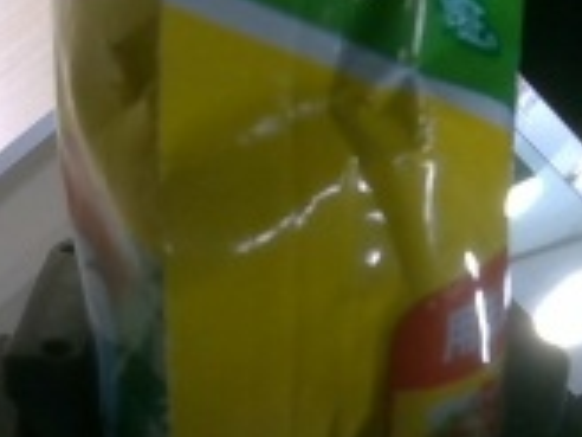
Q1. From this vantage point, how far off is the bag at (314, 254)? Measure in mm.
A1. approximately 64 mm

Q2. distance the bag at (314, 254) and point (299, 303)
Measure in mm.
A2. approximately 4 mm

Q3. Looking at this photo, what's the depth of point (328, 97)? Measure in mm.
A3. approximately 62 mm

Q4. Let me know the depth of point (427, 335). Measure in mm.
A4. approximately 68 mm

